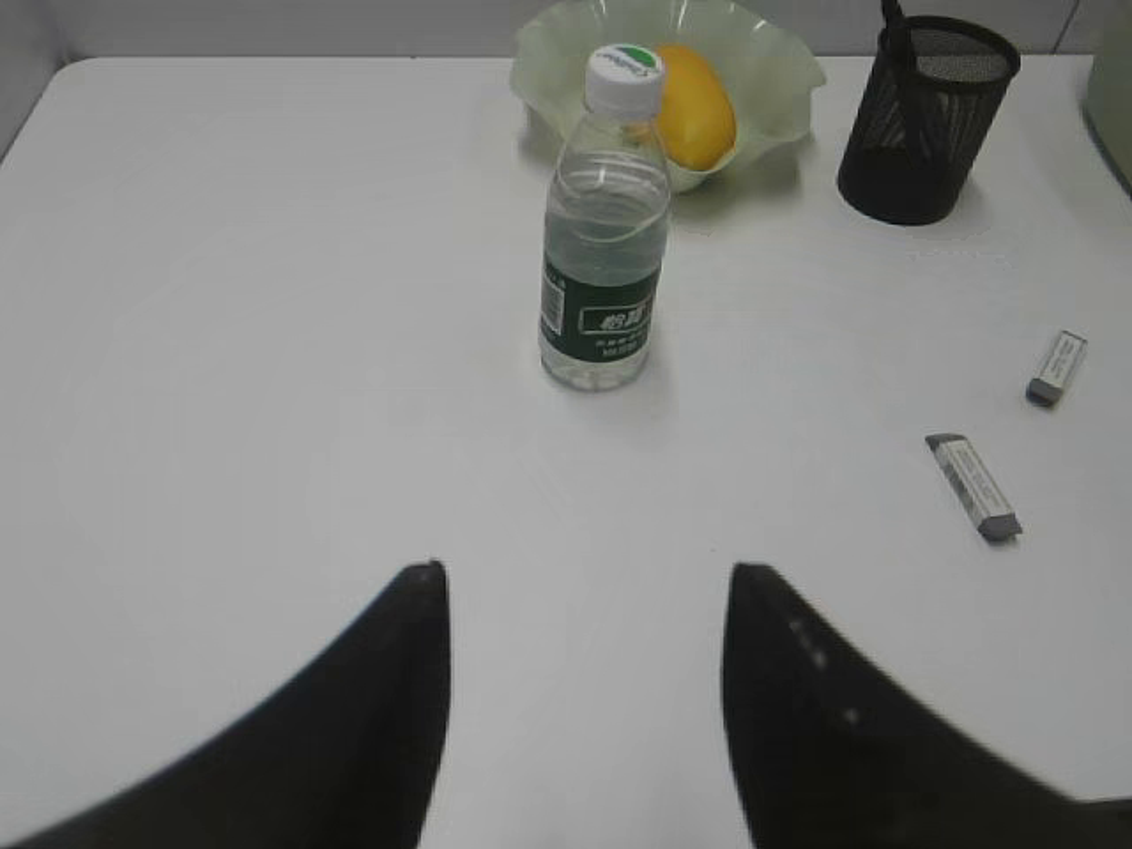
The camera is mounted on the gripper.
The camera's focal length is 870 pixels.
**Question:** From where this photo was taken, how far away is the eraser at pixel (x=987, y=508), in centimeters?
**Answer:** 41.3 centimeters.

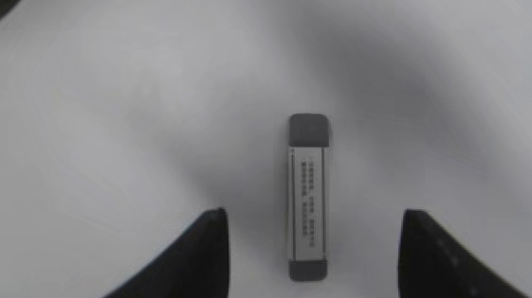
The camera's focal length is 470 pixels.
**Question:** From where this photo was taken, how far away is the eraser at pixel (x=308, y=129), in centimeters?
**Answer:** 19.5 centimeters.

